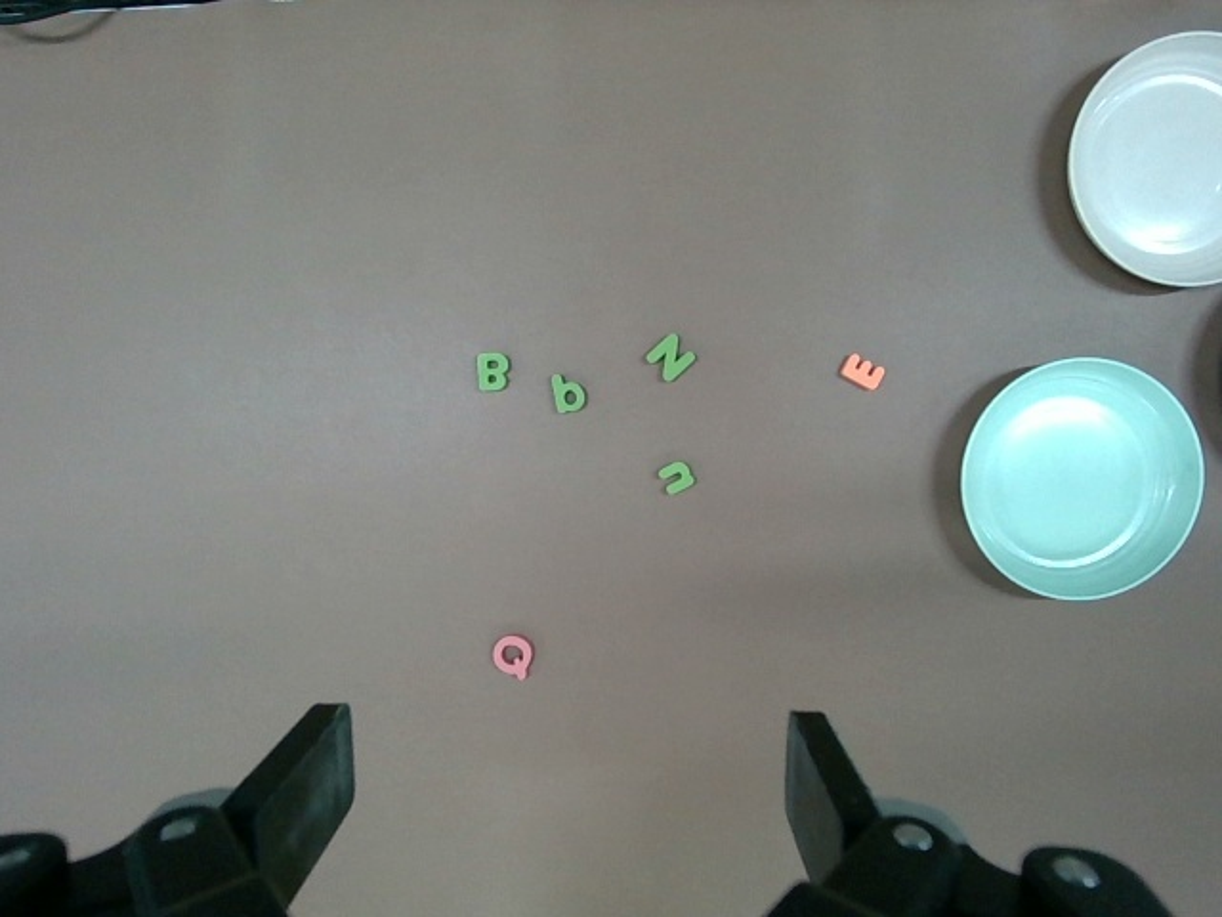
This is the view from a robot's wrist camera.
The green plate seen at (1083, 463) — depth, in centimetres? Roughly 61.4 cm.
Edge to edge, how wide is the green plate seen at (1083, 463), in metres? Roughly 0.196 m.
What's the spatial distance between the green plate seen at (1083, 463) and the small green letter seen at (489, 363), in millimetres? Roughly 502 mm.
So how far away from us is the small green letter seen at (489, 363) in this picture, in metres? Roughly 0.615 m.
